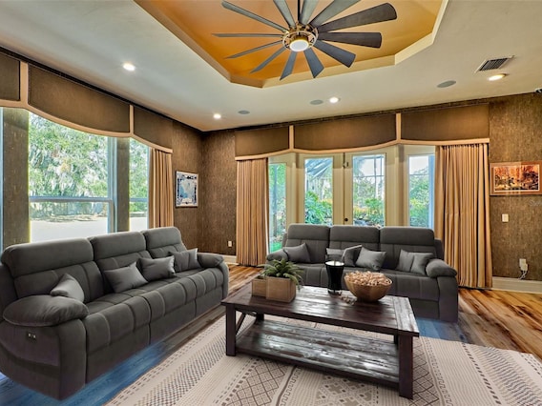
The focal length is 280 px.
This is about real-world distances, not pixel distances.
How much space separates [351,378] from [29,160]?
3.86m

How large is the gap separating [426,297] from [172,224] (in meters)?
4.04

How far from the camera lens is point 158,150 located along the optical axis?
4.73 metres

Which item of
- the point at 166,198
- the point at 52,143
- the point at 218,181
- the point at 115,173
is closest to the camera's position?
the point at 52,143

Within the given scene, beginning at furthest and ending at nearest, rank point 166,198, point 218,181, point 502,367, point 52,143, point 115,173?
point 218,181
point 166,198
point 115,173
point 52,143
point 502,367

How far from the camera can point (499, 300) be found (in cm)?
378

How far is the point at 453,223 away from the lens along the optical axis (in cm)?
447

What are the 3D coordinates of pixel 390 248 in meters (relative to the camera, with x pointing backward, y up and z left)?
(-3.79, -0.60, -1.59)

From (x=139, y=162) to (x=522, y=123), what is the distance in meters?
5.84

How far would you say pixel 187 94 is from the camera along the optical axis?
12.9 ft

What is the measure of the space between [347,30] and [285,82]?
2.96 ft

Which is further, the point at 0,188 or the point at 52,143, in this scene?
the point at 52,143

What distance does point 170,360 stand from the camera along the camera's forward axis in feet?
7.32

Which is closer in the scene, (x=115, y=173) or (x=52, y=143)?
(x=52, y=143)

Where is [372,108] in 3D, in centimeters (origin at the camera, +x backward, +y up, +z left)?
(-469, 157, -167)

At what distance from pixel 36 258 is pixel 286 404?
218 centimetres

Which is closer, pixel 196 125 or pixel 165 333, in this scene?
pixel 165 333

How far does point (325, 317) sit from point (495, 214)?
12.7ft

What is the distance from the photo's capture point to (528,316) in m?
3.25

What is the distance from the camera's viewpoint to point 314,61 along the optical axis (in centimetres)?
260

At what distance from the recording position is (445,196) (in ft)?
14.8

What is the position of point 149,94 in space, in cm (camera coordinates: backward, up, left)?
(-393, 156, 176)

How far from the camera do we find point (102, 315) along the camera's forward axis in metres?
1.97
